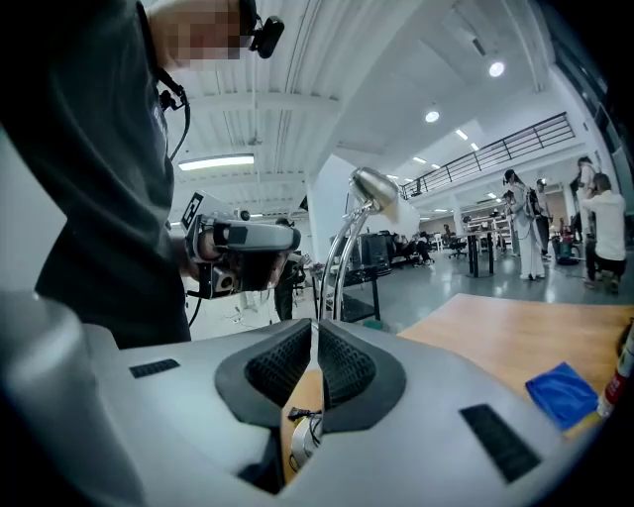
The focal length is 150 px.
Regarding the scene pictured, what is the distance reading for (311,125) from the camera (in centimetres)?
178.7

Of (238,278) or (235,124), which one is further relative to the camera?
(235,124)

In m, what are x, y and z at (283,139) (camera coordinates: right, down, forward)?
(-0.512, -1.763, 2.011)

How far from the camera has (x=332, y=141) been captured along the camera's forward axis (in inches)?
74.17

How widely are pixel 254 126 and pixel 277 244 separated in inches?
93.83

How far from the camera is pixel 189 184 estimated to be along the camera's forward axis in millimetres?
2510

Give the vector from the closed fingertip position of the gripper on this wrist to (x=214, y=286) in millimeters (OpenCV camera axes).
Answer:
(-133, -4, 74)

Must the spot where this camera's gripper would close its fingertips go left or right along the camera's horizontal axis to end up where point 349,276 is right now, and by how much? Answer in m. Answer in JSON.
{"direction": "right", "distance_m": 0.333}

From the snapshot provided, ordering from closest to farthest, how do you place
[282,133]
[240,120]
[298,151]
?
[240,120] < [282,133] < [298,151]

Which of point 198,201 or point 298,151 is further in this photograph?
point 298,151

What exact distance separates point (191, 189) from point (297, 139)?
2487 millimetres

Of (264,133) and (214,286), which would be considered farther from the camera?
(264,133)

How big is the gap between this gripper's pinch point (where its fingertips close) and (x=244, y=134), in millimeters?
2578

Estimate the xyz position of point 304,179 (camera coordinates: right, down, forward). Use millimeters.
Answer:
(-265, -1609, 3186)

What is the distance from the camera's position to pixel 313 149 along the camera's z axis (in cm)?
231.0

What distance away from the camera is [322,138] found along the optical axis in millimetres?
1941

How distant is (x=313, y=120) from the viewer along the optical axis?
5.550 feet

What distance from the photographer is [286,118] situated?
5.228 ft

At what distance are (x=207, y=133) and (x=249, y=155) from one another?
0.697 metres

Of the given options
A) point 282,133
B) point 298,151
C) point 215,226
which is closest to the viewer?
point 215,226

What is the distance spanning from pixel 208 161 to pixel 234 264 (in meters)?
2.459

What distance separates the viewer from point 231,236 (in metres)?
0.154

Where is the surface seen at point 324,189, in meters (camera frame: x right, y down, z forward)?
(0.173, -1.315, 3.071)

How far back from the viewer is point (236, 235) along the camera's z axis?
0.154 meters

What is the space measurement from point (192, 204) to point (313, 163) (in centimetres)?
277.4

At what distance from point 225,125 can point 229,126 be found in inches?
2.19
